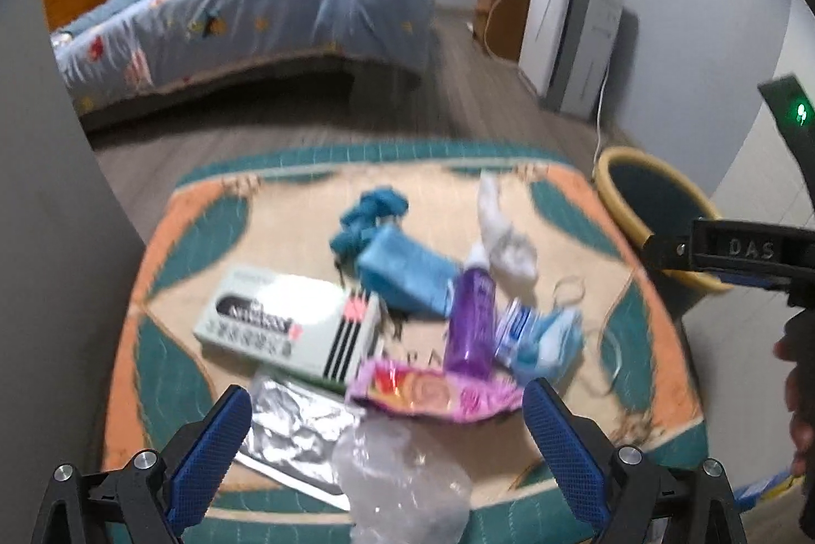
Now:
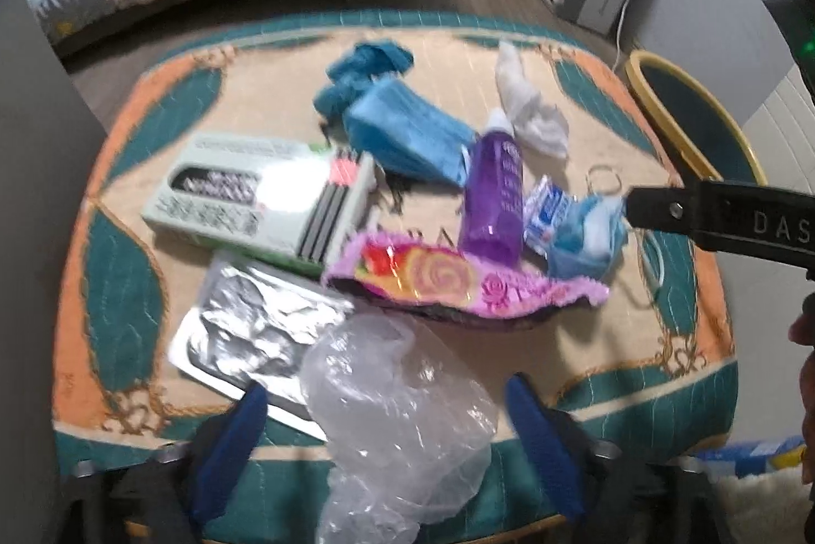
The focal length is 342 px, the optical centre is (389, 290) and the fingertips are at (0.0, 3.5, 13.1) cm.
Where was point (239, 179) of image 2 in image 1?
[274, 312]
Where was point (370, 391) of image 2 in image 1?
[381, 470]
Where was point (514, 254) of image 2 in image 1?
[485, 371]
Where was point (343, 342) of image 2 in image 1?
[362, 439]
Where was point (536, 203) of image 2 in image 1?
[506, 324]
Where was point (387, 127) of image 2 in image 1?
[389, 272]
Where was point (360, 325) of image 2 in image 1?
[372, 427]
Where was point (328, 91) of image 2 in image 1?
[341, 236]
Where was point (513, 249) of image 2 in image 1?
[484, 367]
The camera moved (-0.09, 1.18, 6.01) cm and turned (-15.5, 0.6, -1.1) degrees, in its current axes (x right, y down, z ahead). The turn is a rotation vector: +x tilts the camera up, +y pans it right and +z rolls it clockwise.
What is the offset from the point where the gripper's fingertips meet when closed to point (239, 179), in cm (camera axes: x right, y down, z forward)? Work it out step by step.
In image 1: (274, 312)
Lens distortion: too large to triangulate
Depth by eye ≈ 16.8 cm
Right of the camera ≈ -8.3 cm
Down from the camera ≈ -6.1 cm
From the fingertips = (right, down, depth) − fingertips = (-8.3, -6.1, 16.8) − (0.0, 3.5, 13.1) = (-8.3, -9.6, 3.7) cm
Would the fingertips close on that exact spot? no
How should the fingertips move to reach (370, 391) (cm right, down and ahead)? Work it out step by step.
In image 1: (381, 470)
Lens distortion: too large to triangulate
Depth by eye ≈ 10.8 cm
Right of the camera = (x − centre x) × depth / focal length = (370 − 389) × 10.8 / 342 = -0.6 cm
Down from the camera = (y − centre y) × depth / focal length = (391 − 290) × 10.8 / 342 = 3.2 cm
From the fingertips = (right, down, depth) − fingertips = (-0.6, 3.2, 10.8) − (0.0, 3.5, 13.1) = (-0.6, -0.3, -2.3) cm
Would the fingertips close on that exact spot? yes
